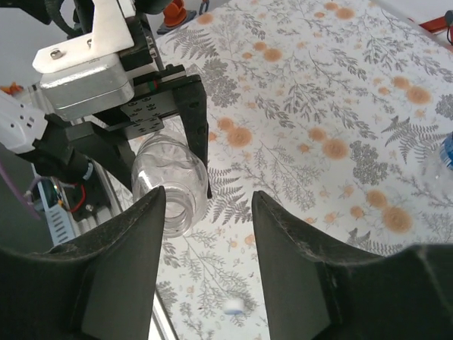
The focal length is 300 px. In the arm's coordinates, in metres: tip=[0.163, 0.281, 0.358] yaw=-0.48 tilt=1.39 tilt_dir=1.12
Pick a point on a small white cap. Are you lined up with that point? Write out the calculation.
Small white cap: at (233, 307)
Going straight down, the gripper lands at: (247, 283)
Gap right in the picture ≈ -0.023 m
Gap up in the picture ≈ -0.033 m
Picture right, in the arm's axes = (cos(yaw), sin(yaw)) = (cos(-0.48), sin(-0.48)) = (0.887, -0.462)
Picture up, in the arm's axes = (-sin(yaw), cos(yaw)) = (0.462, 0.887)
Move = gap right × picture right + gap up × picture up = -0.023 × (0.887, -0.462) + (-0.033) × (0.462, 0.887) = (-0.036, -0.019) m
New position = tip + move = (0.163, 0.281) + (-0.036, -0.019) = (0.127, 0.262) m
Distance to move = √((-0.036)² + (-0.019)²) = 0.041 m
Lined up (within 0.02 m)? 0.041 ≥ 0.02, so no
